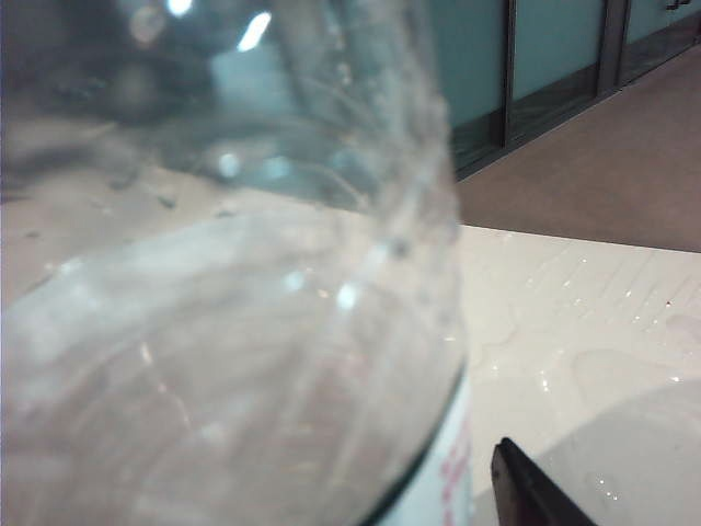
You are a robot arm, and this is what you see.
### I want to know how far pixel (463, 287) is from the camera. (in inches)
11.1 in from the camera.

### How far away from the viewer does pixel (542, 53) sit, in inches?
105.9 in or so.

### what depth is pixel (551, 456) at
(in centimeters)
Looks like 18.6 cm.

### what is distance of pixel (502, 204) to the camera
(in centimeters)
Close to 214.0 cm.

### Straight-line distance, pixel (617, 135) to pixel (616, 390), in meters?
They're about 2.757 m apart.

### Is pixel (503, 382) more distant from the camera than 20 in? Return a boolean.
False

